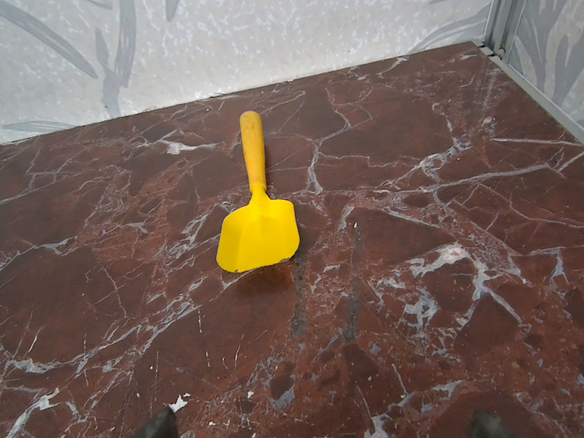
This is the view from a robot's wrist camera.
Q1. Which of pixel column 38, row 299 or pixel column 135, row 390 is the shorter distance from the camera? Answer in a sentence.
A1. Pixel column 135, row 390 is in front.

Q2. please estimate depth for pixel column 169, row 266
Answer in cm. Tell me briefly.
A2. Roughly 31.3 cm.

Q3. Please report the distance between the lens and the yellow shovel seen at column 260, row 224. Answer in cm. Answer in a sentence.
A3. It's 31.2 cm away.

Q4. Of pixel column 180, row 225 and pixel column 122, row 82, which lies nearer to the camera? Tell me briefly.
A4. Pixel column 180, row 225, it seems.

Q5. what's the real distance pixel column 135, row 390 to the yellow shovel seen at column 260, row 224
Answer in cm. Answer in a sentence.
A5. I get 15.6 cm.

